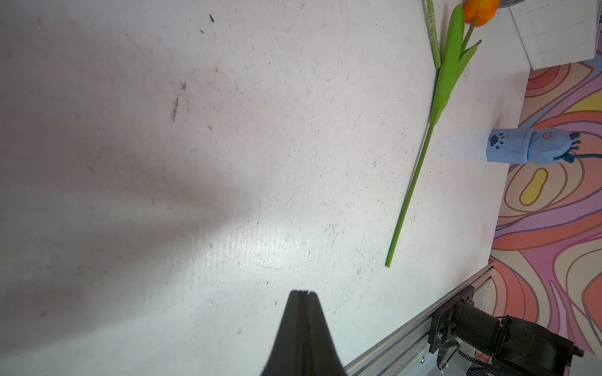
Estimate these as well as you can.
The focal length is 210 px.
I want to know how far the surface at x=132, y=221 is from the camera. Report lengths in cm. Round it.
10 cm
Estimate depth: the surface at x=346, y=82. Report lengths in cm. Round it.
16 cm
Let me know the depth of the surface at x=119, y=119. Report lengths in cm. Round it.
9 cm
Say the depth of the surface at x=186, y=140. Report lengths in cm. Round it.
10 cm
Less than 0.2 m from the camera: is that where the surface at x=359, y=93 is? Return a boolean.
true
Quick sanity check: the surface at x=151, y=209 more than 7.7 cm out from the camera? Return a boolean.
true
